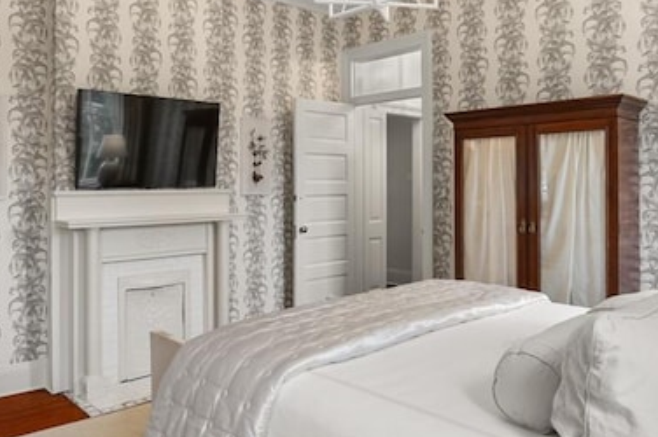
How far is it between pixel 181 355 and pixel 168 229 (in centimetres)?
204

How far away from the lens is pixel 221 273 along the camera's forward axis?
4.05m

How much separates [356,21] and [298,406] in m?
4.29

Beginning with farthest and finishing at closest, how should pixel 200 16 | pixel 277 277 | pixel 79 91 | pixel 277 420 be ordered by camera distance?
pixel 277 277 → pixel 200 16 → pixel 79 91 → pixel 277 420

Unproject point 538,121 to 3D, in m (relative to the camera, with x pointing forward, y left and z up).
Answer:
(3.62, -1.23, 0.59)

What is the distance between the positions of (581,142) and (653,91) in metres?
0.60

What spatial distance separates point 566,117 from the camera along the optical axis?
3.52 meters

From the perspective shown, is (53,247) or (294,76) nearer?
(53,247)

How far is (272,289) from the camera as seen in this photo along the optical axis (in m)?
4.81

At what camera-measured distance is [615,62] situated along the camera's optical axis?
3.81 metres

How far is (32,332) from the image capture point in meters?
3.41

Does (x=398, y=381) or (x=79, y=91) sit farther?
(x=79, y=91)

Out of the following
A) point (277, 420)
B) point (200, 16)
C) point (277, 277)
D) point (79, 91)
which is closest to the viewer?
point (277, 420)

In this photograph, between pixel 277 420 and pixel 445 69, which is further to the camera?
pixel 445 69

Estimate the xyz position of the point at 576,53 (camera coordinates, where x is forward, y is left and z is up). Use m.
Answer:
(3.95, -1.58, 1.09)

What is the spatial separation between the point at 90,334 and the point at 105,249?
1.73 feet

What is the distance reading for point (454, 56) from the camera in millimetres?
4491

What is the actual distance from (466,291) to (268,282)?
2.33 metres

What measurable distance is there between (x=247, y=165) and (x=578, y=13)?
250cm

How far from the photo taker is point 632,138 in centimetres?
361

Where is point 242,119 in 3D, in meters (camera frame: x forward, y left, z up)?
(4.50, 0.70, 0.80)

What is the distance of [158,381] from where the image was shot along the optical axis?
2.04 metres

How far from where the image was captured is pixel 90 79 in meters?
3.45
